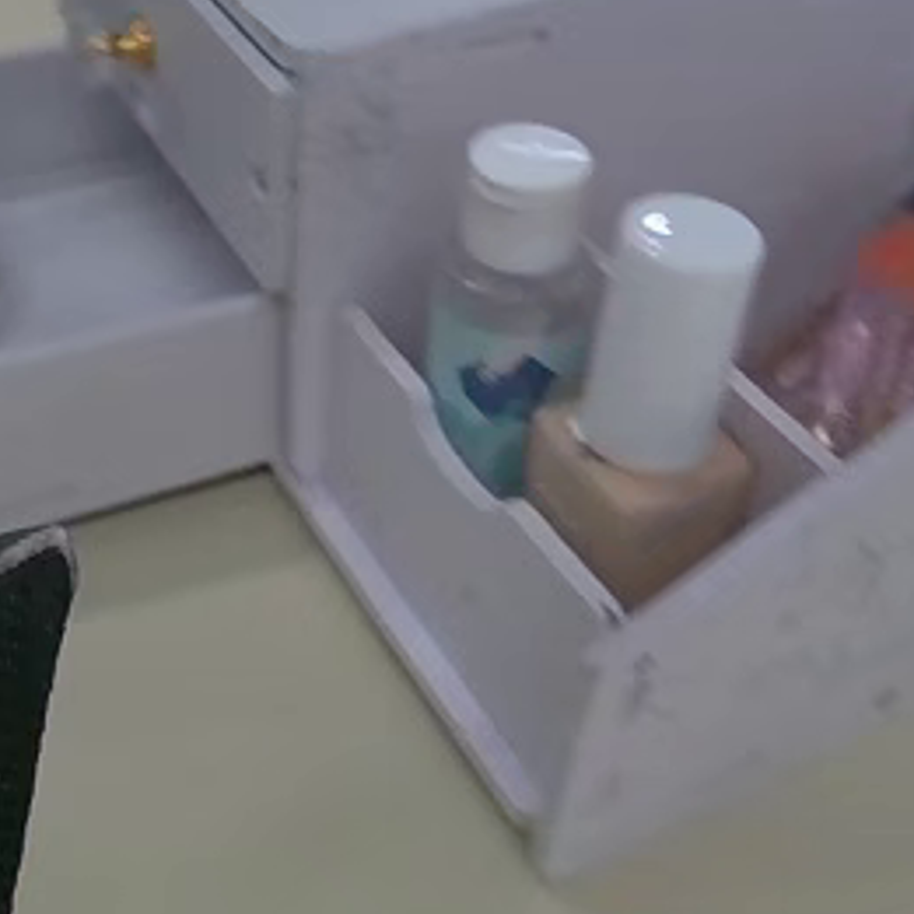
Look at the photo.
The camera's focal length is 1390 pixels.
<question>Hey, how would you shift the white cap near (670, 323) so it ends up where the white-capped bottle near (639, 474) is? Use the camera's left/right, up/down and forward/back. (Unit: meters)</question>
<answer>left by 0.002 m, down by 0.025 m and forward by 0.018 m</answer>
<question>Is the white cap near (670, 323) too wide for a parallel gripper with a 0.01 m stroke? Answer yes or no.</question>
<answer>yes</answer>
